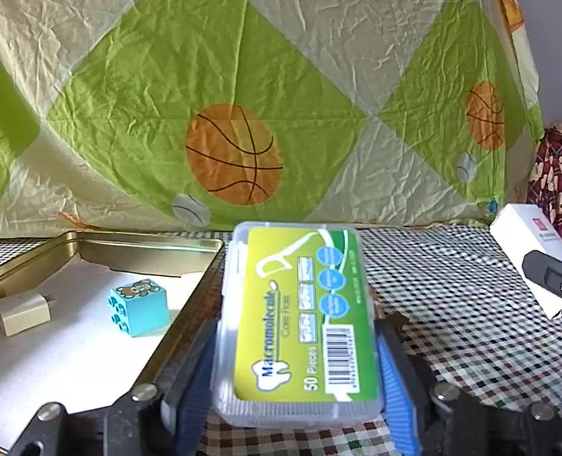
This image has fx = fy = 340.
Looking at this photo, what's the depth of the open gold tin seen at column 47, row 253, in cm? 29.9 centimeters.
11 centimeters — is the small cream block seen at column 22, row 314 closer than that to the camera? No
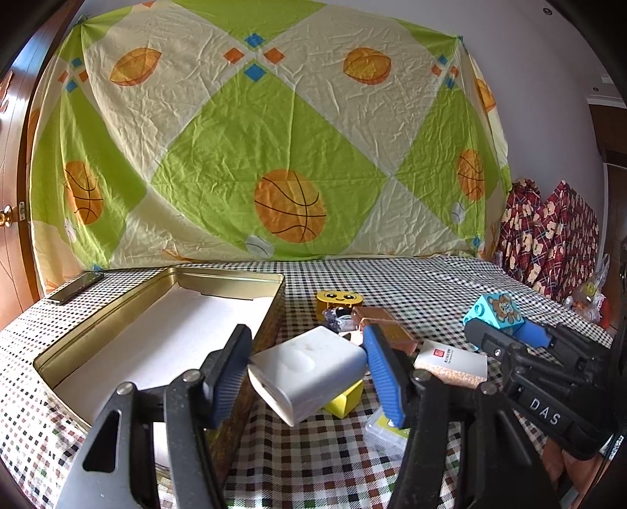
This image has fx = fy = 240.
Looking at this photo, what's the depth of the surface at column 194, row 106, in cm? 37.2 centimeters.
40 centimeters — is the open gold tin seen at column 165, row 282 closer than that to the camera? Yes
